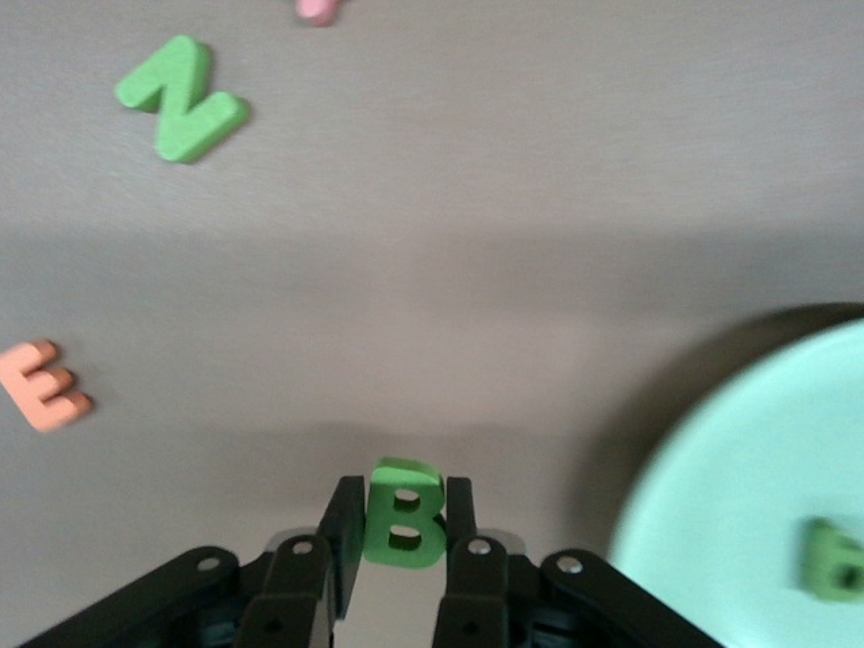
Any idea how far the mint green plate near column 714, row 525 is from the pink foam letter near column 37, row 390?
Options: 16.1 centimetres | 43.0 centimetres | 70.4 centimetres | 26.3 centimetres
26.3 centimetres
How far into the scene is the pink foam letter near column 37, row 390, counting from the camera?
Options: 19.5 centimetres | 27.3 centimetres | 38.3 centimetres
19.5 centimetres
